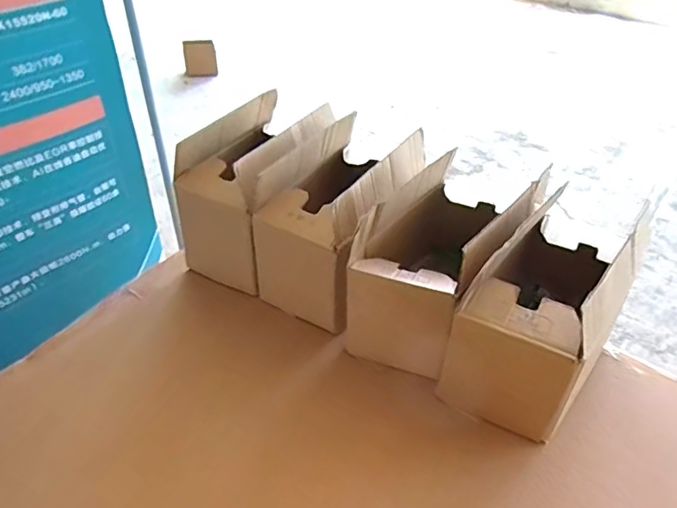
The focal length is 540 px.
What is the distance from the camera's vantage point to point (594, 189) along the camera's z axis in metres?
2.426

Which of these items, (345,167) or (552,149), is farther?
(552,149)

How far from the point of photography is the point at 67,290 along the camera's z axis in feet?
3.380

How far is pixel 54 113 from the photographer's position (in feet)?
2.843

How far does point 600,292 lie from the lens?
52.2 centimetres

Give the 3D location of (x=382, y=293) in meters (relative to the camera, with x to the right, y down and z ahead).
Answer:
(0.059, 0.053, 0.725)

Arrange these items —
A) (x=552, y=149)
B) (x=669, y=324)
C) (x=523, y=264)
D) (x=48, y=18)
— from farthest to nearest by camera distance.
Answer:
(x=552, y=149)
(x=669, y=324)
(x=48, y=18)
(x=523, y=264)

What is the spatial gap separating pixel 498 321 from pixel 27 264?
81.0cm

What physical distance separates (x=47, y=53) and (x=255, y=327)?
521 millimetres

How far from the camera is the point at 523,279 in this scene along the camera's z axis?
0.730 metres

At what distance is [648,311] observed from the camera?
1846 millimetres

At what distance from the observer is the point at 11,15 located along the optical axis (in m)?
0.764

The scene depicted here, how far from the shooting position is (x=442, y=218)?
764mm

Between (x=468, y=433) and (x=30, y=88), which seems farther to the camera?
(x=30, y=88)

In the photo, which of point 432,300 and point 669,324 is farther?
point 669,324

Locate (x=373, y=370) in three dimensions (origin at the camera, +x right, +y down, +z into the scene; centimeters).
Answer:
(4.6, 15.2, 71.0)

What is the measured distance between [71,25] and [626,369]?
93.9 centimetres

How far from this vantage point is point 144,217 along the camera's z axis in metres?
1.090

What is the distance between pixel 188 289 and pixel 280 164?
261mm

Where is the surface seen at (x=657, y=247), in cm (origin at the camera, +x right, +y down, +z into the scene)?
(122.1, -2.5, 208.0)

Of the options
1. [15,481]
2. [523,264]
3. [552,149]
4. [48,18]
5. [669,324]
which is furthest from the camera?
[552,149]

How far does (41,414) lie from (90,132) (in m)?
0.495

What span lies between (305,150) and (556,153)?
2.159m
